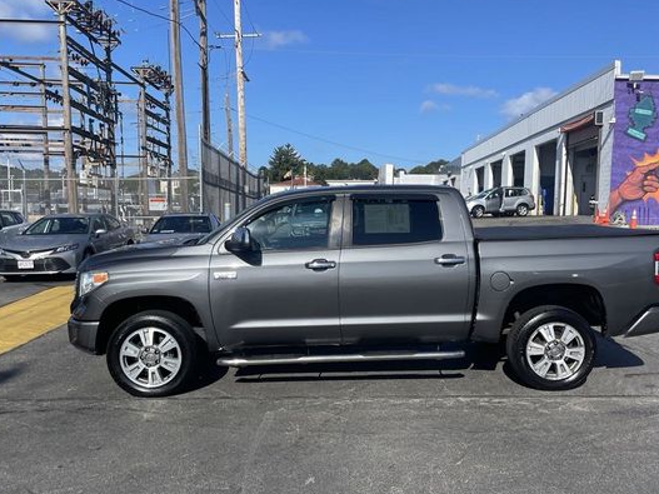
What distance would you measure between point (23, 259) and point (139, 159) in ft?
95.0

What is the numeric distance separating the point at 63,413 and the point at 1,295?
726 cm

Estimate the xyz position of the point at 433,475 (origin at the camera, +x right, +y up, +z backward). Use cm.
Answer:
(67, -147, -376)

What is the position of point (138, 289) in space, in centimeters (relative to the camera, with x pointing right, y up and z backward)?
(-169, -38, -528)

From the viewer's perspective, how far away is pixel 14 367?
6.47m

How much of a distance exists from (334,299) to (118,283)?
192cm

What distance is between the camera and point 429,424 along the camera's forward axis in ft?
15.1

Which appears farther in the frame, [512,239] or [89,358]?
[89,358]

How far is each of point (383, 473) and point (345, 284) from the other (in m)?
1.83

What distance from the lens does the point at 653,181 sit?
24.7 meters

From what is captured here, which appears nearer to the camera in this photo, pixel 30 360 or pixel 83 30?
pixel 30 360

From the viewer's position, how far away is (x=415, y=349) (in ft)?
17.4

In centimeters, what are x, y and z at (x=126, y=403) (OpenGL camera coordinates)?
(-178, -138, -524)

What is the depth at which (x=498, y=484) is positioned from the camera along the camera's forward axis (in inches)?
143

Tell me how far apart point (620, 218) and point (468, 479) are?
23522 millimetres

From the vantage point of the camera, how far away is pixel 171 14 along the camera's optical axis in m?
21.0

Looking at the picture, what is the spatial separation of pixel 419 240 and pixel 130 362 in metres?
2.84

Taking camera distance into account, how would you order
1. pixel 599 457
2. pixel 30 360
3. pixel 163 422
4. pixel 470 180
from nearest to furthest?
pixel 599 457
pixel 163 422
pixel 30 360
pixel 470 180

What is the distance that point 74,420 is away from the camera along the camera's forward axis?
486 centimetres

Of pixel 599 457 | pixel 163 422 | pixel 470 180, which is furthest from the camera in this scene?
pixel 470 180

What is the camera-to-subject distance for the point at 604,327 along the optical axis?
5475 mm

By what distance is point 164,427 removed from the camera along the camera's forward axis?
184 inches
